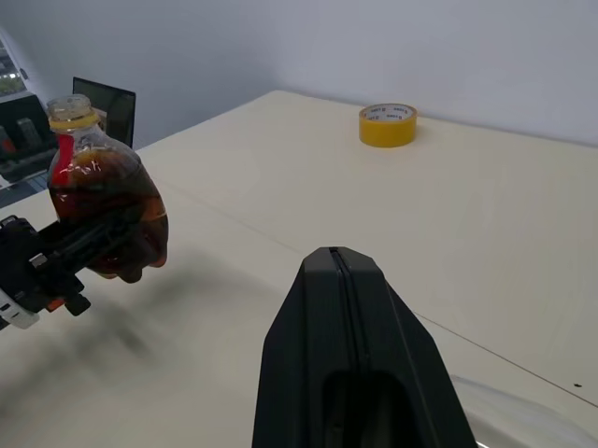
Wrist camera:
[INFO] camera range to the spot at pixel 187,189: 20 inches
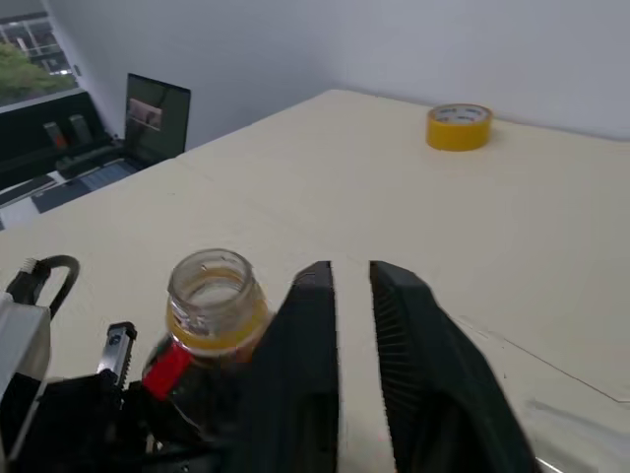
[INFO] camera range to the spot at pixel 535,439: 9 inches
